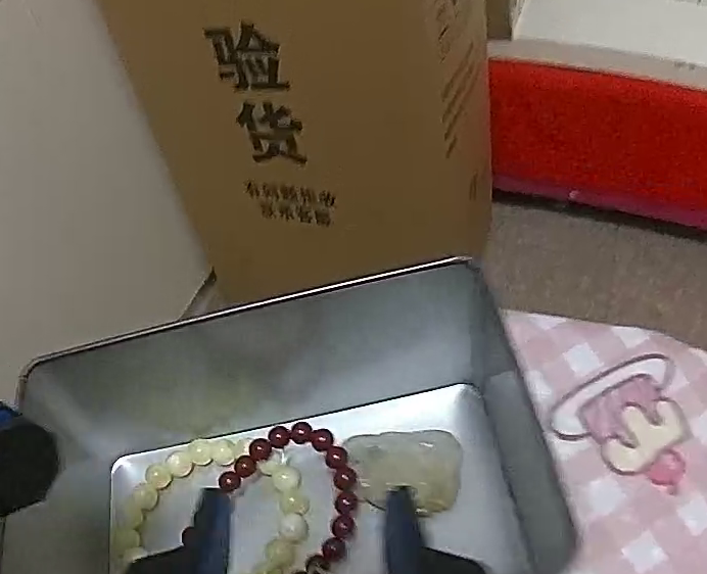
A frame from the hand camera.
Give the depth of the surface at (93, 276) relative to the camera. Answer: 0.904 meters.
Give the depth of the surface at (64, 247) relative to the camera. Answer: 0.836 meters.
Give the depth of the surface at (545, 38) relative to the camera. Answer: 1.019 meters.
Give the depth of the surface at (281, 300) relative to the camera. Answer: 0.180 meters.
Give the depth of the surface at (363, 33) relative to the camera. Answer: 0.683 meters.
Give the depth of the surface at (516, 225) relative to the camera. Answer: 1.264 meters.
